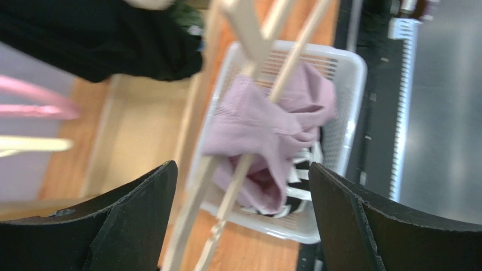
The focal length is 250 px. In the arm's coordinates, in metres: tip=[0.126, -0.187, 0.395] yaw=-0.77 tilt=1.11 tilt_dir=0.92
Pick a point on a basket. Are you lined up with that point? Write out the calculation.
Basket: at (340, 64)
Going straight down, the gripper lands at: (286, 185)
Gap right in the image ≈ 0.113 m
Gap up in the image ≈ 0.225 m
Image right, in the arm's axes = (cos(yaw), sin(yaw)) = (cos(-0.77), sin(-0.77)) = (0.718, -0.696)
Image up, in the arm's axes = (-sin(yaw), cos(yaw)) = (0.696, 0.718)
Move = gap right * image right + gap up * image up = 0.113 * (0.718, -0.696) + 0.225 * (0.696, 0.718) = (0.238, 0.083) m
Target = tip + move = (0.126, -0.187) + (0.238, 0.083) = (0.364, -0.104) m
Length of the move = sqrt(0.238^2 + 0.083^2) = 0.252 m
Lined up (within 0.02 m)? 0.252 >= 0.02, so no
